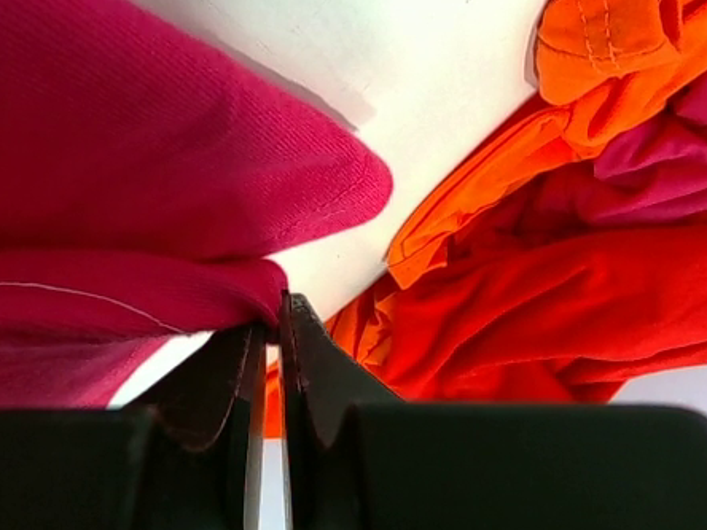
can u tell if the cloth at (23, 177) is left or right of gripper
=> left
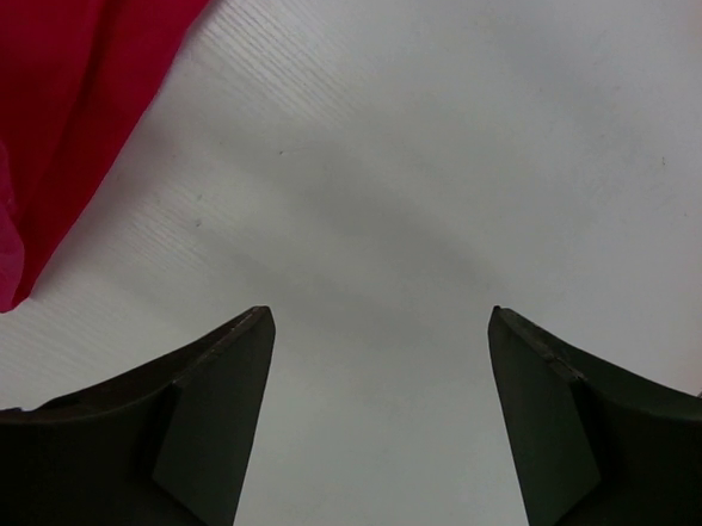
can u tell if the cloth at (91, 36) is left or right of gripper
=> left
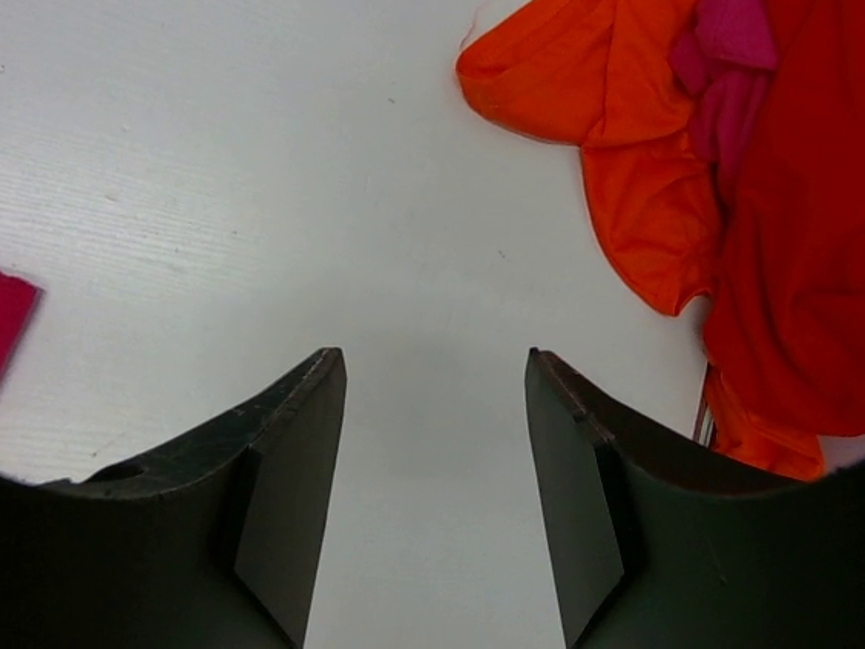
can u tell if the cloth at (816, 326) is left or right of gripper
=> right
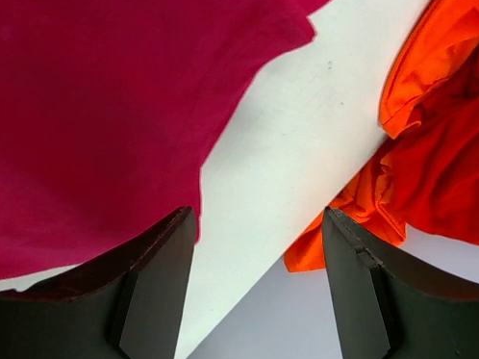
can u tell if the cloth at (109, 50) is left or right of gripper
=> left
